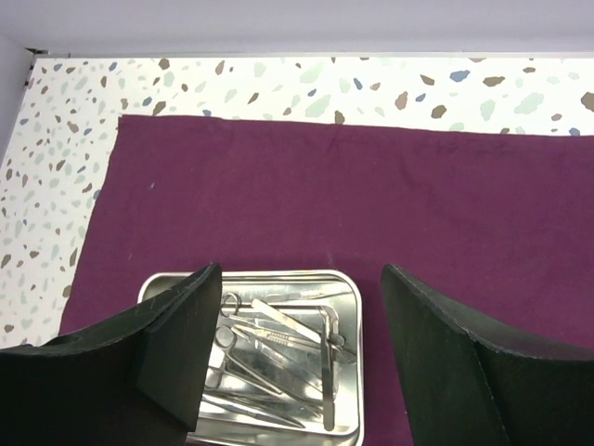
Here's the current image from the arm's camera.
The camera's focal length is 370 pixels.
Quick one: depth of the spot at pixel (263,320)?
Its depth is about 38.2 centimeters.
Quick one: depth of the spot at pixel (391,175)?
Its depth is about 36.5 centimeters.
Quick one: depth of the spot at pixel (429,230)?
Its depth is about 34.4 centimeters.
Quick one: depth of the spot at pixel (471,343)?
Its depth is about 7.1 centimeters.
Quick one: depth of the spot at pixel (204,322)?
Its depth is about 12.3 centimeters.
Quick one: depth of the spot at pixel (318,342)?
Its depth is about 35.8 centimeters.
